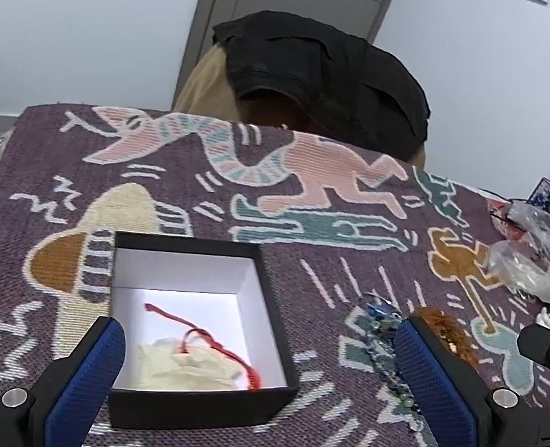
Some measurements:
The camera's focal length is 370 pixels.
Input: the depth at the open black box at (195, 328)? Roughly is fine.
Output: 25 centimeters.
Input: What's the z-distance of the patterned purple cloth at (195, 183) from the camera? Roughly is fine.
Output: 40 centimeters.
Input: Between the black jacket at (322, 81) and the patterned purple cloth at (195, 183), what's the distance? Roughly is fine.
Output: 41 centimeters.
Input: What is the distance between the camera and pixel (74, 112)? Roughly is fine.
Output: 40 centimeters.
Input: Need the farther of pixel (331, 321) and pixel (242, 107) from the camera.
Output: Pixel (242, 107).
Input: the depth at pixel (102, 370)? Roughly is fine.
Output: 9 centimeters.
